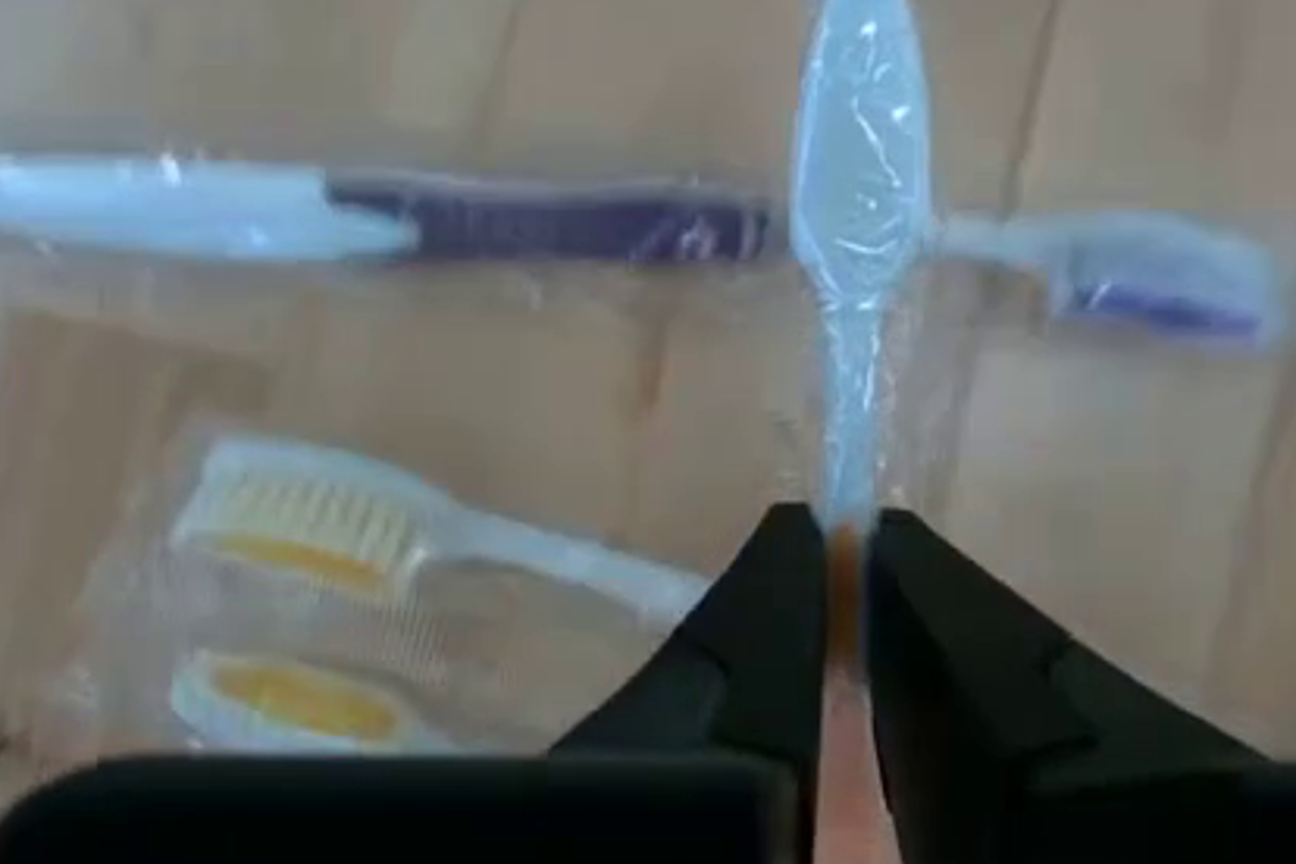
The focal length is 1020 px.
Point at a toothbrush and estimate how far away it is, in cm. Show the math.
Location: (154, 205)
Edge pixels: (322, 262), (326, 171)
Size in pixels = sqrt((326 - 322)**2 + (262 - 171)**2) = 91 px
Physical size ~ 1.2 cm
Depth = focal length * physical size / size in pixels = 1020 * 1.2 / 91 = 13.5 cm
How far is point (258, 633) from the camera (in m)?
0.139
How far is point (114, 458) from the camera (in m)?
0.138
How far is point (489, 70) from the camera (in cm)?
14.1
